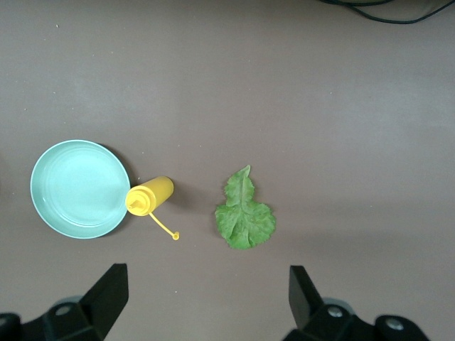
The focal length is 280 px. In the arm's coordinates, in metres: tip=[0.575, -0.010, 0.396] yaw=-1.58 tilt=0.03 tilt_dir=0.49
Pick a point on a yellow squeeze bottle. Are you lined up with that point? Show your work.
Yellow squeeze bottle: at (147, 195)
Going straight down, the gripper lands at: (225, 183)
Gap right in the image ≈ -0.112 m
Gap up in the image ≈ 0.002 m
Image right, in the arm's axes = (cos(yaw), sin(yaw)) = (cos(-1.58), sin(-1.58)) = (-0.009, -1.000)
Image up, in the arm's axes = (-sin(yaw), cos(yaw)) = (1.000, -0.009)
Move = gap right × image right + gap up × image up = -0.112 × (-0.009, -1.000) + 0.002 × (1.000, -0.009) = (0.003, 0.112) m
Target = tip + move = (0.575, -0.010) + (0.003, 0.112) = (0.578, 0.102) m
Length of the move = √(0.003² + 0.112²) = 0.112 m
Lined up (within 0.02 m)? 0.112 ≥ 0.02, so no
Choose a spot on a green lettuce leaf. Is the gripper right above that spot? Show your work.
Green lettuce leaf: at (245, 220)
Going straight down, the gripper lands at: (225, 183)
Gap right in the image ≈ 0.042 m
Gap up in the image ≈ -0.075 m
Image right, in the arm's axes = (cos(yaw), sin(yaw)) = (cos(-1.58), sin(-1.58)) = (-0.009, -1.000)
Image up, in the arm's axes = (-sin(yaw), cos(yaw)) = (1.000, -0.009)
Move = gap right × image right + gap up × image up = 0.042 × (-0.009, -1.000) + (-0.075) × (1.000, -0.009) = (-0.075, -0.041) m
Target = tip + move = (0.575, -0.010) + (-0.075, -0.041) = (0.500, -0.051) m
Length of the move = √((-0.075)² + (-0.041)²) = 0.085 m
Lined up (within 0.02 m)? 0.085 ≥ 0.02, so no
